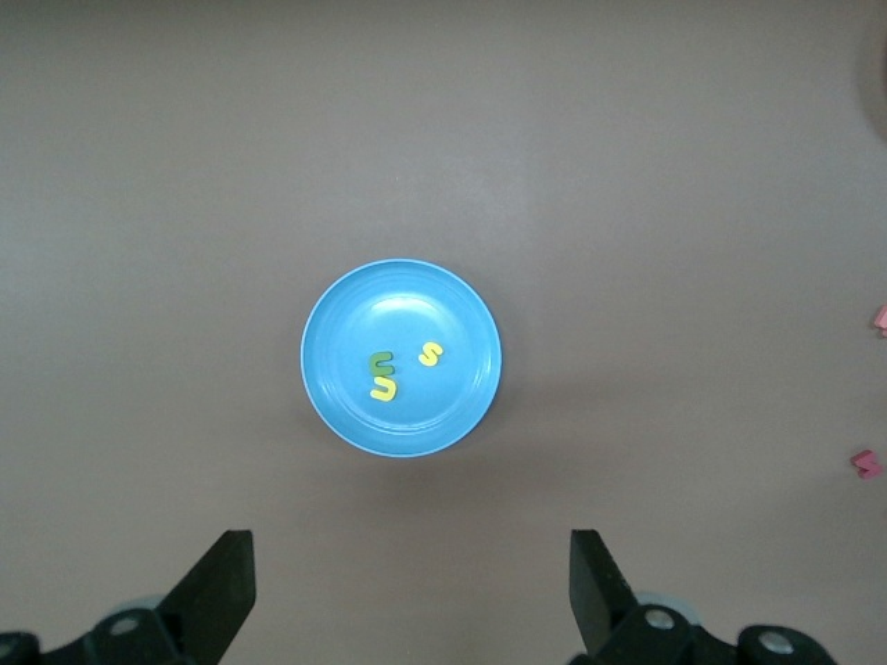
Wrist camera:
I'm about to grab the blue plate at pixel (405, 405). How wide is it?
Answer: 0.197 m
